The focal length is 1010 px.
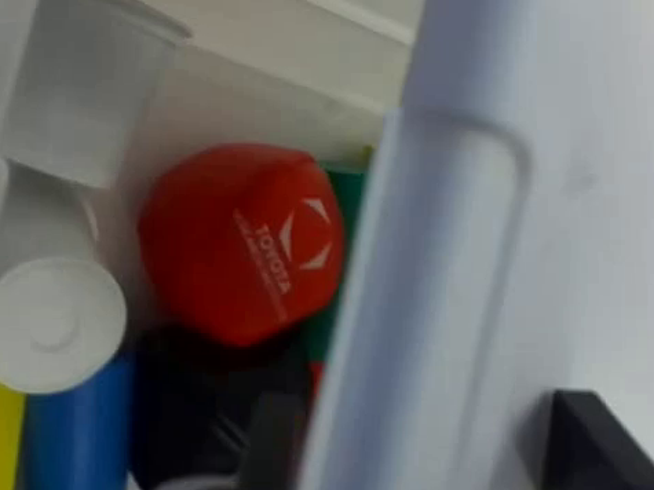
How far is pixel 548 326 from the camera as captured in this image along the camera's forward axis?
6.45 inches

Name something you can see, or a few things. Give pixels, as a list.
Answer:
- white-capped bottle (48,320)
- whitish cup (90,79)

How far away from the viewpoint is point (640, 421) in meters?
0.199

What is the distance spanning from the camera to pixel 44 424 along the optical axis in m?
0.272

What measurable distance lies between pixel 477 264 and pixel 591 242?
4.0cm

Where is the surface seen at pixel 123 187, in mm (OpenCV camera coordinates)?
(-61, -17, 302)

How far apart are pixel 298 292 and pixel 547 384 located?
12.9 cm

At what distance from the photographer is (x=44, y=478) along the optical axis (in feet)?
0.897

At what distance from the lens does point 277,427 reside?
0.148 meters

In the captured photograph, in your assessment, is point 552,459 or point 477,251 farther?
point 552,459

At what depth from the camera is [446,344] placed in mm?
139

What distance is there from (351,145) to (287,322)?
7.4cm

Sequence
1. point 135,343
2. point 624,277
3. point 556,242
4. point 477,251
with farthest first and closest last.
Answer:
1. point 135,343
2. point 624,277
3. point 556,242
4. point 477,251

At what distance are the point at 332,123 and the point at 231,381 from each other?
0.099 m

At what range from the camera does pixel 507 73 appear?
140 millimetres

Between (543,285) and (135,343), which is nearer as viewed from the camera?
(543,285)

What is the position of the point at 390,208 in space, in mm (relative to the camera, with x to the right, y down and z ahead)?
(9, -5, 143)

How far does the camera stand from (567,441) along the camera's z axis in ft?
0.540
